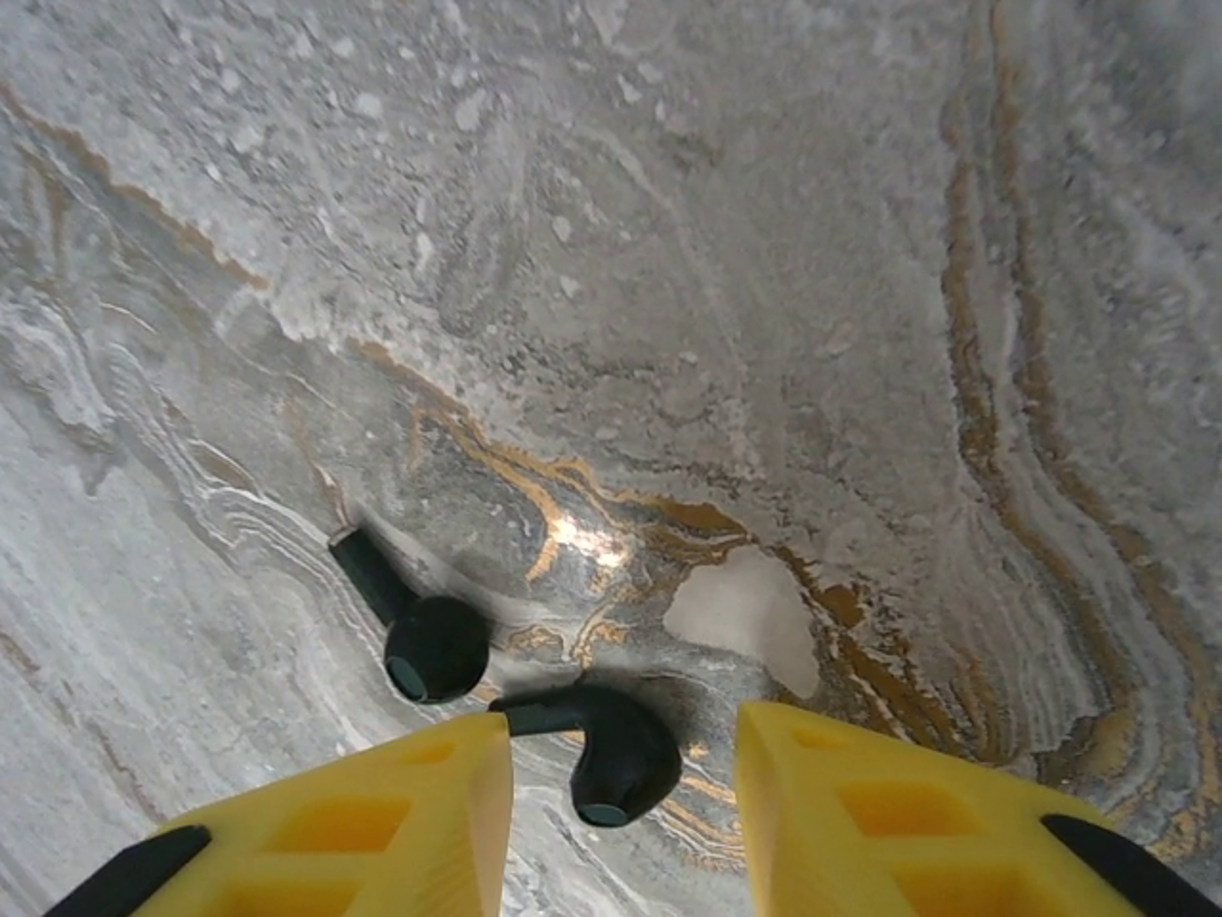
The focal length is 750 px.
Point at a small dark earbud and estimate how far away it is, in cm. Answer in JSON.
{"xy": [631, 765], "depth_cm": 10.1}
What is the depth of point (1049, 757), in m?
0.086
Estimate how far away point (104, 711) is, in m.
0.175
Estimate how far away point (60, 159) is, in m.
0.124
